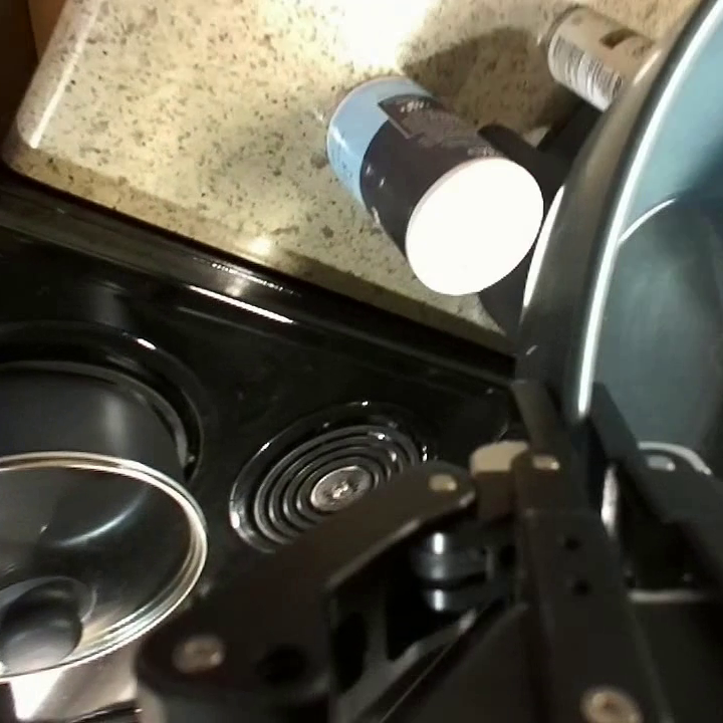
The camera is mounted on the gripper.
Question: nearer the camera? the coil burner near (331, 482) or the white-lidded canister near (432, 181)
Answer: The white-lidded canister, it seems.

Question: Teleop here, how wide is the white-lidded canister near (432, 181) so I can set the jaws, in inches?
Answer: About 3 in, judging by the image.

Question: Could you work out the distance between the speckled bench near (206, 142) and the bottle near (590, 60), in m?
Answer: Roughly 0.25 m.

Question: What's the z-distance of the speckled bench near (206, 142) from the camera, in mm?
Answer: Somewhere near 464 mm.

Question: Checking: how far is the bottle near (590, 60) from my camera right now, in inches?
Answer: Maybe 19 in.

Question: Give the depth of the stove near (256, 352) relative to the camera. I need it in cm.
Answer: Around 51 cm.

